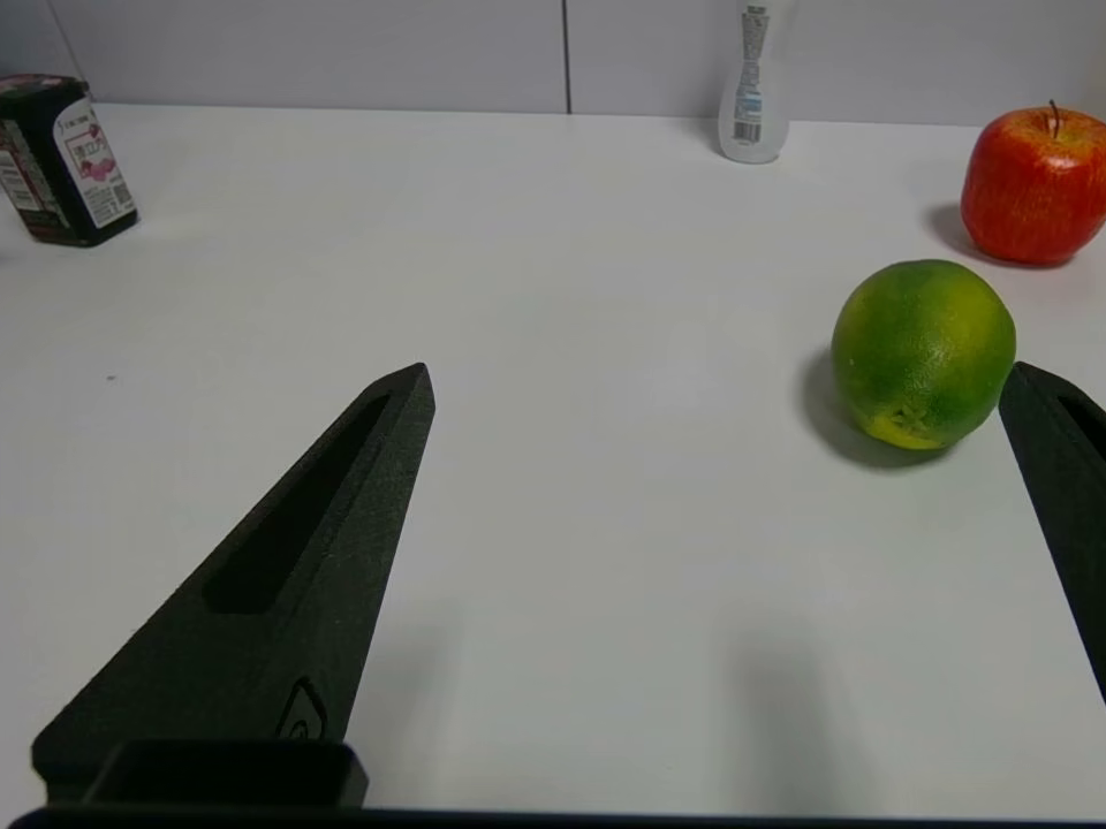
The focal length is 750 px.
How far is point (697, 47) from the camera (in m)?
0.574
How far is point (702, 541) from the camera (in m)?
0.263
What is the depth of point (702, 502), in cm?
27.7
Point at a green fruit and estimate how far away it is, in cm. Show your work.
Location: (923, 332)
Endpoints: (884, 441), (956, 264)
Size in pixels = √((956 − 884)² + (441 − 264)²) = 191 px
Physical size ≈ 7.1 cm
Depth = focal length × physical size ÷ size in pixels = 750 × 7.1 ÷ 191 = 27.9 cm
